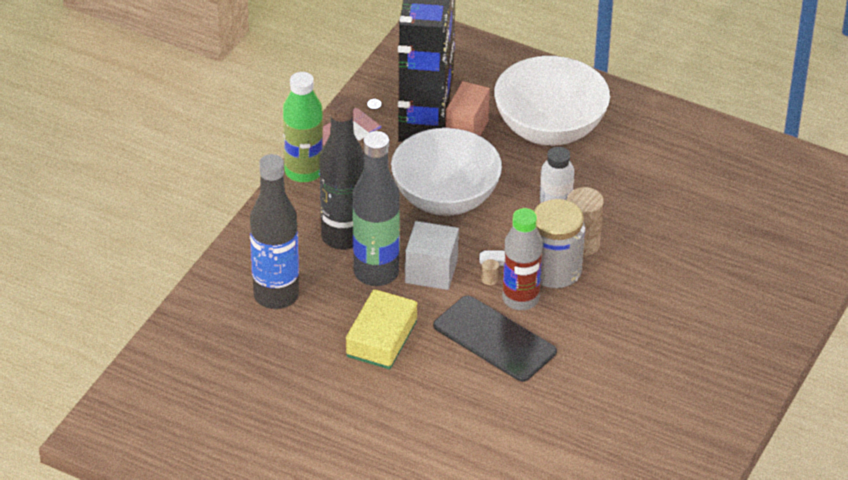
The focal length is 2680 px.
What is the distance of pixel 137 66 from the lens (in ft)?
16.970

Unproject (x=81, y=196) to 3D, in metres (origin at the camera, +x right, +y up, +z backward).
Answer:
(-0.626, 0.080, -4.908)

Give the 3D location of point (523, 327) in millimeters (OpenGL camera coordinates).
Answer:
(128, -112, -3451)

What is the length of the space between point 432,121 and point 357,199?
0.297m

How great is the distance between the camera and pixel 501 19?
17.348 feet

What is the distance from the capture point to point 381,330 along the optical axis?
11.168ft

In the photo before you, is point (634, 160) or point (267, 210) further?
point (634, 160)

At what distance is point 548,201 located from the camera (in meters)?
3.483

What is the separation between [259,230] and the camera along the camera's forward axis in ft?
11.117

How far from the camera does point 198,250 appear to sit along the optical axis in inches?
189.40

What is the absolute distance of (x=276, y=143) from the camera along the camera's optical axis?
5.018m

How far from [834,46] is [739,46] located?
0.186m

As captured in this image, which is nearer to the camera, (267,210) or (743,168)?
(267,210)

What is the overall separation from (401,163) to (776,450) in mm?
1149

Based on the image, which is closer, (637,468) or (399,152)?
(637,468)

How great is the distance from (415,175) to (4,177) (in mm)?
1502

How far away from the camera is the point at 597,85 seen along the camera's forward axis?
3.734 meters

